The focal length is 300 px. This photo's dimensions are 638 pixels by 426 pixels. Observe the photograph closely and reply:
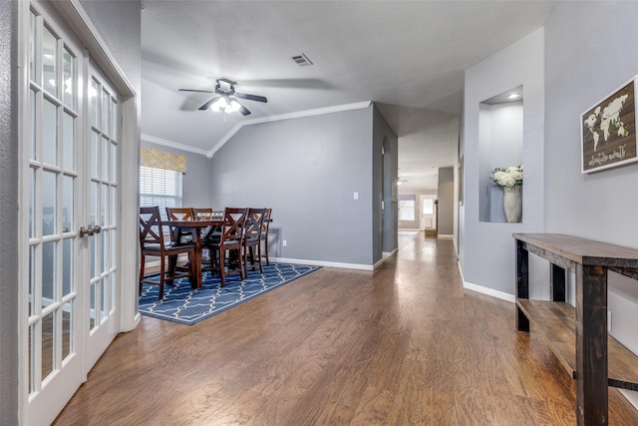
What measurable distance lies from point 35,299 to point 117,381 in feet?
2.19

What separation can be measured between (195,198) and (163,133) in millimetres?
1307

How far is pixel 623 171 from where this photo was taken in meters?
1.53

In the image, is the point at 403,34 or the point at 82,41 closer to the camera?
the point at 82,41

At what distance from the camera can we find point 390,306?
2.77 m

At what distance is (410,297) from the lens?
3061 mm

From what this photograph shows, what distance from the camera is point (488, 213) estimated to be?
331cm

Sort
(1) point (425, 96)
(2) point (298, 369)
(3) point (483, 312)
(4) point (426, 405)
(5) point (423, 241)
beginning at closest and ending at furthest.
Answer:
(4) point (426, 405) < (2) point (298, 369) < (3) point (483, 312) < (1) point (425, 96) < (5) point (423, 241)

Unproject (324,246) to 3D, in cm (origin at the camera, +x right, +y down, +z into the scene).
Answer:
(9, 55, 485)

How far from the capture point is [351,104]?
4621mm

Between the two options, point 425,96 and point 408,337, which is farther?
point 425,96

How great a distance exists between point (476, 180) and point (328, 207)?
2.22m

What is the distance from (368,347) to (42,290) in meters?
1.72

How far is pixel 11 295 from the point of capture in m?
1.00

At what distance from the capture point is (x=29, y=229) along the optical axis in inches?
43.9

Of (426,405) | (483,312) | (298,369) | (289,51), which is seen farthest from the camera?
(289,51)

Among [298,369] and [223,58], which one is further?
[223,58]

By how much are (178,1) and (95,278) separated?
220 centimetres

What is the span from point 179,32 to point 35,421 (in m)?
3.04

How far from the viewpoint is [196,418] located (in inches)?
50.3

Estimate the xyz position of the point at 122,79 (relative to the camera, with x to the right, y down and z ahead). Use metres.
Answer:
(-1.30, -0.88, 1.96)

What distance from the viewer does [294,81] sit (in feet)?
12.8

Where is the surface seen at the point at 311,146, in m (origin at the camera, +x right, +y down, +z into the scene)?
(-0.12, -1.12, 4.96)
